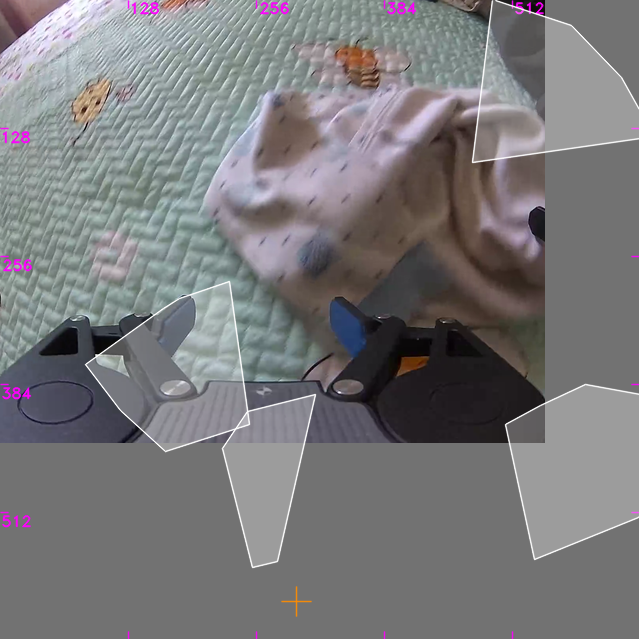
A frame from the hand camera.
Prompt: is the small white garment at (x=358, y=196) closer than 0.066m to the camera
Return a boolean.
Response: False

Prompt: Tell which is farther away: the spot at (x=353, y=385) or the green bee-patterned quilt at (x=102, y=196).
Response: I think the green bee-patterned quilt at (x=102, y=196).

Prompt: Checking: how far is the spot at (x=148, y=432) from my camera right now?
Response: Looks like 0.043m.

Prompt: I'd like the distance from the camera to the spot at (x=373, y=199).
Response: The spot at (x=373, y=199) sits about 0.159m away.

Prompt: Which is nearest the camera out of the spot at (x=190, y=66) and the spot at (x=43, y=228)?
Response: The spot at (x=43, y=228) is nearer.

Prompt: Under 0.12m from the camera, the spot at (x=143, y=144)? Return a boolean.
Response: False

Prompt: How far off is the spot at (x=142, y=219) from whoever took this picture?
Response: It's 0.234m away.

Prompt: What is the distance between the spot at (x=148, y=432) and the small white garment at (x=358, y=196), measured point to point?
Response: Around 0.148m, point to point.

